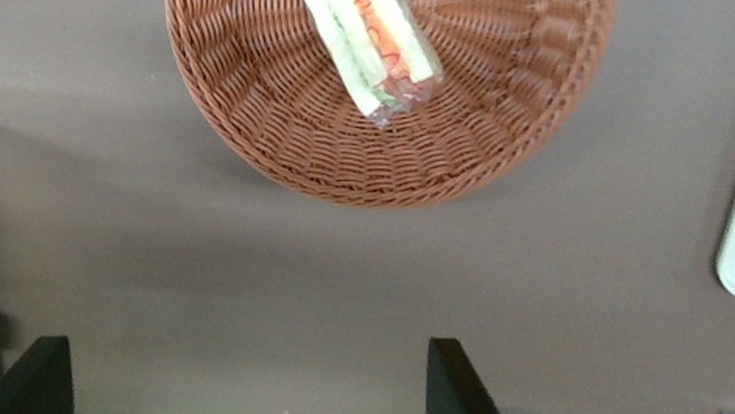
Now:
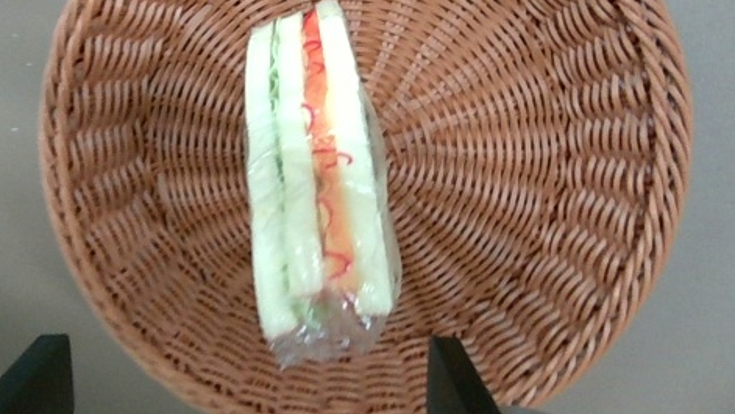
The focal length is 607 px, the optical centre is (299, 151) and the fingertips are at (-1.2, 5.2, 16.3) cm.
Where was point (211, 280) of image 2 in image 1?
[320, 125]
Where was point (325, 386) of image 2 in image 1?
[421, 164]
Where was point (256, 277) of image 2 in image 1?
[347, 86]
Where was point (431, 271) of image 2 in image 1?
[466, 61]
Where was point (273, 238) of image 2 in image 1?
[349, 60]
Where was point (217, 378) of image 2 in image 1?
[348, 182]
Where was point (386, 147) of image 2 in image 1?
out of view
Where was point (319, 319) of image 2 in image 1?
[392, 94]
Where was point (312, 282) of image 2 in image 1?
[381, 73]
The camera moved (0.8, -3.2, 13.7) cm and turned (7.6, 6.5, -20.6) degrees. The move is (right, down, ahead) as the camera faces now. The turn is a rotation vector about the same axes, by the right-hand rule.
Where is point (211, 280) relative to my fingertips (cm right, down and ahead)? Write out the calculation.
In image 1: (320, 125)
Lens distortion: small
Without the rotation = (320, 125) rotated by (-7.6, -6.5, 20.6) degrees = (246, 201)
Shift in y = 201 - 280 = -79 px
Pixels from centre = 201 - 151 = 50 px
Depth = (focal length * move down - pixels from centre * move ahead) / shift = (607 * (-3.2) - 50 * 13.7) / (-79) = (-1942.4 - 685) / (-79) = -2627.4 / (-79) = 33.3 cm
Right of the camera = (x - centre x) * depth / focal length = (211 - 299) * 33.3 / 607 = -4.8 cm
Down from the camera = (y - centre y) * depth / focal length = (280 - 151) * 33.3 / 607 = 7.1 cm
Offset = (right, down, depth) - fingertips = (-4.8, 7.1, 33.3) - (-1.2, 5.2, 16.3) = (-3.6, 1.9, 17.0) cm
If I closed now, would that point be between the fingertips? no
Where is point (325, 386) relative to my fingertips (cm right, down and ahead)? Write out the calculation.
In image 1: (421, 164)
Lens distortion: small
Without the rotation = (421, 164) rotated by (-7.6, -6.5, 20.6) degrees = (327, 273)
Shift in y = 273 - 386 = -113 px
Pixels from centre = 273 - 151 = 122 px
Depth = (focal length * move down - pixels from centre * move ahead) / shift = (607 * (-3.2) - 122 * 13.7) / (-113) = (-1942.4 - 1671.4) / (-113) = -3613.8 / (-113) = 32.0 cm
Right of the camera = (x - centre x) * depth / focal length = (325 - 299) * 32.0 / 607 = 1.4 cm
Down from the camera = (y - centre y) * depth / focal length = (386 - 151) * 32.0 / 607 = 12.4 cm
Offset = (right, down, depth) - fingertips = (1.4, 12.4, 32.0) - (-1.2, 5.2, 16.3) = (2.6, 7.2, 15.7) cm
If I closed now, would that point be between the fingertips? no
